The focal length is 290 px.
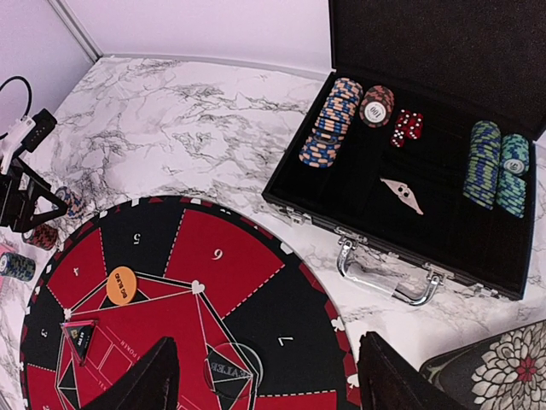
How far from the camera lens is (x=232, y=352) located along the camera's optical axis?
0.886 feet

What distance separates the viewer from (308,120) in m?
0.337

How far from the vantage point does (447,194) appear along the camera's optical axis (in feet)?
0.930

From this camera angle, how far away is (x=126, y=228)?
0.362 meters

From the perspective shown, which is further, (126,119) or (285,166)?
(126,119)

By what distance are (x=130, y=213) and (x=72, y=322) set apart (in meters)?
0.172

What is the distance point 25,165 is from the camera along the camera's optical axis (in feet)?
1.029

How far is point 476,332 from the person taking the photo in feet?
0.750

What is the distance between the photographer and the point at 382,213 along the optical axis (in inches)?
11.74

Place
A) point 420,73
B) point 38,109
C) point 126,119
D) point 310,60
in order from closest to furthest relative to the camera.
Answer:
point 420,73, point 310,60, point 126,119, point 38,109

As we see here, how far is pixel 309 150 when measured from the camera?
1.052 ft

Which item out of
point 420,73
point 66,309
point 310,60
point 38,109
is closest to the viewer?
point 420,73

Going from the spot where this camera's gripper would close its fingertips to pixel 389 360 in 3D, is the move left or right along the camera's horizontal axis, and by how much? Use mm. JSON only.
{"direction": "right", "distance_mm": 35}

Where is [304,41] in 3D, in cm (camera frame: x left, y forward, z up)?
(-5.7, 38.3, 23.4)

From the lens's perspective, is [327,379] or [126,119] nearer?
[327,379]

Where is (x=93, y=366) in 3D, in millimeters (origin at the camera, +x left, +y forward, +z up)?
(217, 288, -205)

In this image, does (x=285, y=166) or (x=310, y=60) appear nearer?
(x=285, y=166)

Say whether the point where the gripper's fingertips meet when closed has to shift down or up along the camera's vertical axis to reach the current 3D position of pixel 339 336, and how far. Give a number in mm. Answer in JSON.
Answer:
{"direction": "down", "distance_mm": 77}

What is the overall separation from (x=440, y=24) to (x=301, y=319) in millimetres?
339

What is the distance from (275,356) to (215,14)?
0.479 metres

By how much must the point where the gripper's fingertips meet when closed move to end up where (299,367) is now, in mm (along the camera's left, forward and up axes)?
(-32, 160, -107)

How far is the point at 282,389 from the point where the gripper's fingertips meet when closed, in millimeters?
201

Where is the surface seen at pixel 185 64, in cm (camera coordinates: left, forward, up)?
(15.0, 49.6, 25.8)

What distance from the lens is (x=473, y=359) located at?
0.206 metres

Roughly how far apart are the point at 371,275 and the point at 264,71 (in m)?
0.344

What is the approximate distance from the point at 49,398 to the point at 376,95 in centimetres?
60.3

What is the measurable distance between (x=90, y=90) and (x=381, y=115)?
1.946ft
